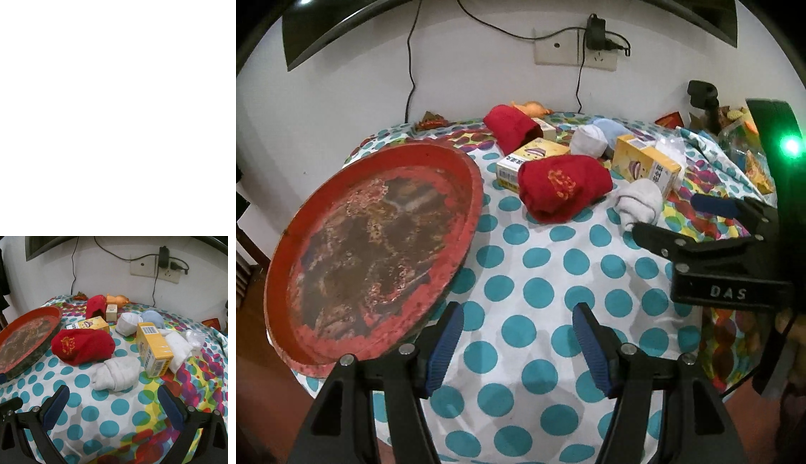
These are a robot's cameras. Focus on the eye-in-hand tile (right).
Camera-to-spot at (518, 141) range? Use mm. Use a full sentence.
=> The spot at (518, 141) lies at roughly 271 mm from the camera.
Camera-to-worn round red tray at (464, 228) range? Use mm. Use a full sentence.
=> The worn round red tray at (464, 228) lies at roughly 162 mm from the camera.
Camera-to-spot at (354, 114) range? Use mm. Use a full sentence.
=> The spot at (354, 114) lies at roughly 348 mm from the camera.
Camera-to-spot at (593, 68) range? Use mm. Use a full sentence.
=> The spot at (593, 68) lies at roughly 317 mm from the camera.
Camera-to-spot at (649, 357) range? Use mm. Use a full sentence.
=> The spot at (649, 357) lies at roughly 65 mm from the camera.
